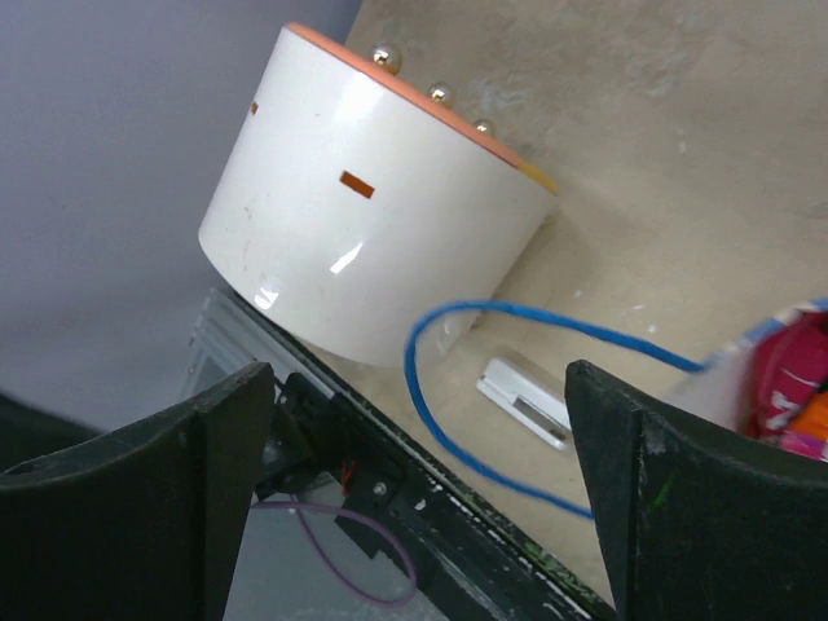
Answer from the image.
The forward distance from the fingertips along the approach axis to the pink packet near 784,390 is 65 millimetres.
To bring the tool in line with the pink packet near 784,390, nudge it right.
